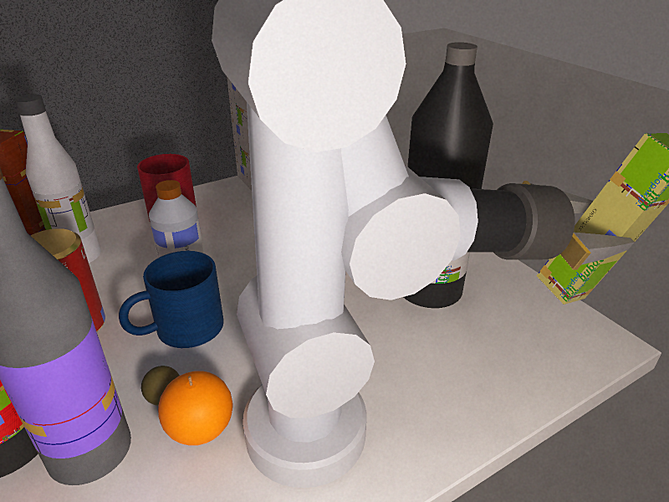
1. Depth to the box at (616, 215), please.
~49.8 cm.
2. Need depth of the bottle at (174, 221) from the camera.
~67.4 cm.
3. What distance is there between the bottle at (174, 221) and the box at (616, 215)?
~50.3 cm.
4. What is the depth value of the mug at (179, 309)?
~58.1 cm.
